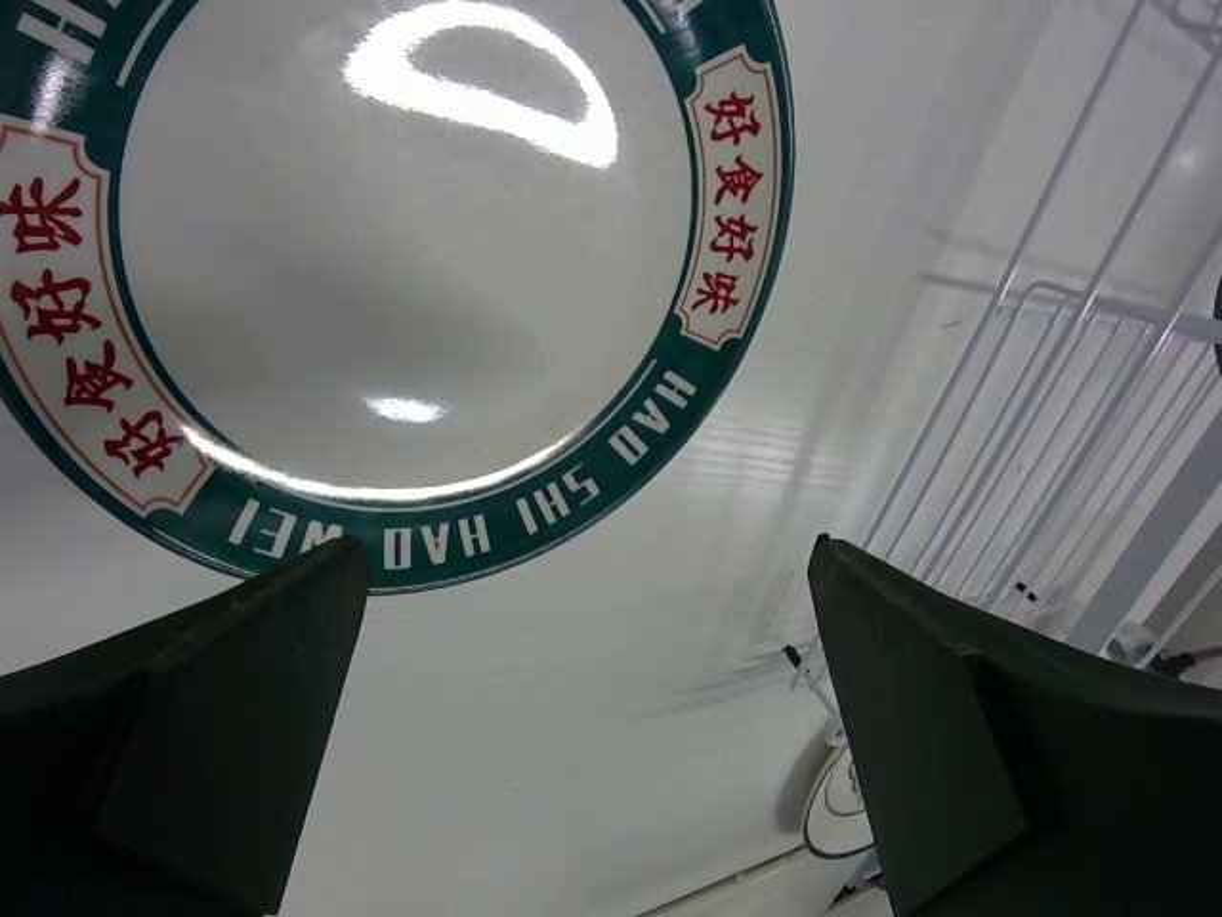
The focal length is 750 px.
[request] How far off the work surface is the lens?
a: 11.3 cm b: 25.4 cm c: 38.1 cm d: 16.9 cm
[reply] d
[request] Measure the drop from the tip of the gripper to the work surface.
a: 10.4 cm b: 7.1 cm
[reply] b
